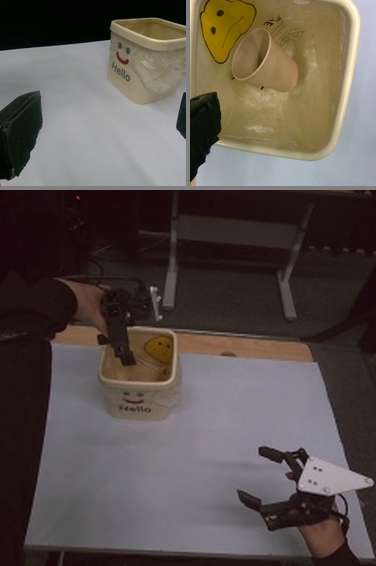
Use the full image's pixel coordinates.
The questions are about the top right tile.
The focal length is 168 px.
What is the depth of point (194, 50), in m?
0.164
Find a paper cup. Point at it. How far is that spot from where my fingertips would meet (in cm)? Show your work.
Where the fingertips would meet: pixel (302, 102), depth ≈ 11.2 cm
Paper cup: pixel (265, 62), depth ≈ 19.7 cm
Ahead = object depth - fingertip depth = 19.7 - 11.2 = 8.5 cm
Right of the fingertips ≈ -3.5 cm
Down from the fingertips ≈ -4.2 cm
Distance = sqrt(ahead^2 + right^2 + down^2) = sqrt(8.5^2 + (-3.5)^2 + (-4.2)^2) = 10.1 cm
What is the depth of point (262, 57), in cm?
26.5
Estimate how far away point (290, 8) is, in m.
0.188
